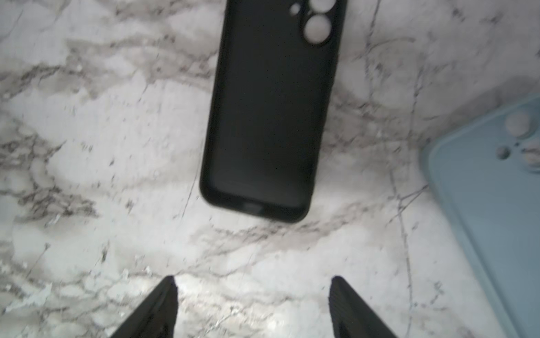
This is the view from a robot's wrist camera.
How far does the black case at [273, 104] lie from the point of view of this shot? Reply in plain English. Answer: The camera is 14.8 cm from the black case at [273, 104].
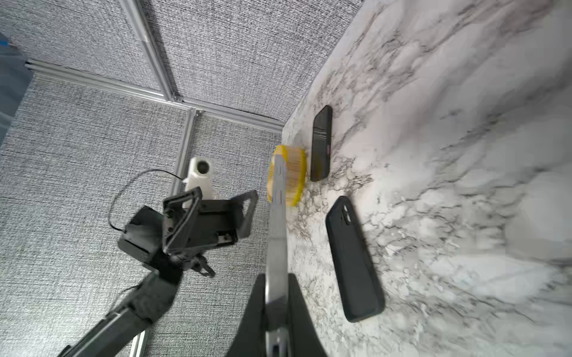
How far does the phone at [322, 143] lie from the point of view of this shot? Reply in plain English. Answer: The camera is 42.6 cm from the phone at [322, 143].
